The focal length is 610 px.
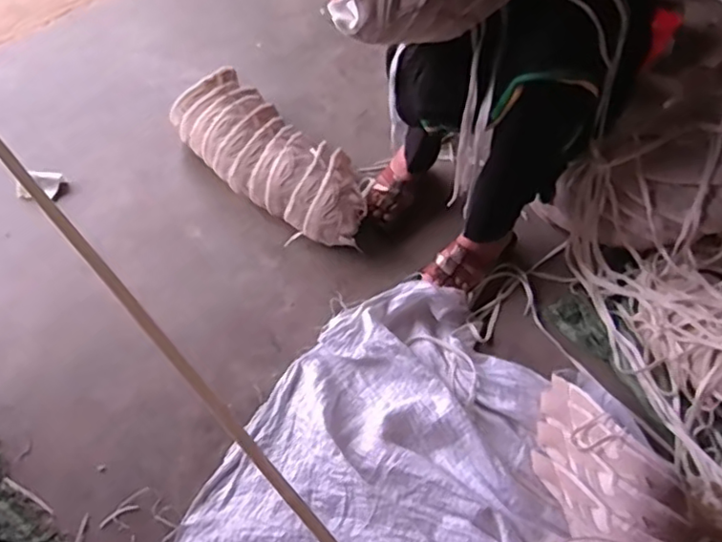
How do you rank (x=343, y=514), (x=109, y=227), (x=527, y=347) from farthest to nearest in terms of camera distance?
(x=109, y=227) → (x=527, y=347) → (x=343, y=514)

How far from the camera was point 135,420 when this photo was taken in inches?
39.41

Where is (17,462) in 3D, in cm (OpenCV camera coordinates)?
(-54.1, 30.2, 95.8)

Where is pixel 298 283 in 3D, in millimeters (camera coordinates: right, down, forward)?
(-123, 25, 1192)

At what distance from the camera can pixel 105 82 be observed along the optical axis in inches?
61.47

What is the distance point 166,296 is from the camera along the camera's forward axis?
3.829 feet

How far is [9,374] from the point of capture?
1047 millimetres

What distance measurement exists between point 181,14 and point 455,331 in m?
1.251

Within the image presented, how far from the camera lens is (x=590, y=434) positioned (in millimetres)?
889

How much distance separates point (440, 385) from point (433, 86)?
48.3 centimetres

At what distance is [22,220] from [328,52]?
33.93 inches

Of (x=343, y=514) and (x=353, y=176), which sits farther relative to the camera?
(x=353, y=176)

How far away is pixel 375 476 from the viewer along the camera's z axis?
37.46 inches

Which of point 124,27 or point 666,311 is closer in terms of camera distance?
point 666,311

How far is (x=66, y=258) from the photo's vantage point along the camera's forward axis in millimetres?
1207

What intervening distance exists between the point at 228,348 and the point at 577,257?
0.691 metres

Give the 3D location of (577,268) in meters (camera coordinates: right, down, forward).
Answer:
(0.423, -0.005, 1.188)

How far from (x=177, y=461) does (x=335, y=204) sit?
0.528 m

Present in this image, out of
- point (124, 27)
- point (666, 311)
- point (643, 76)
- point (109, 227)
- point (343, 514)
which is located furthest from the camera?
point (124, 27)

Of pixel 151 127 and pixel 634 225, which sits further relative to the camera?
pixel 151 127

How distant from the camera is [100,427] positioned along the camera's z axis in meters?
0.997

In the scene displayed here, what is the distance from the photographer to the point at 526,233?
133.2cm

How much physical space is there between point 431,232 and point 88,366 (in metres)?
0.694
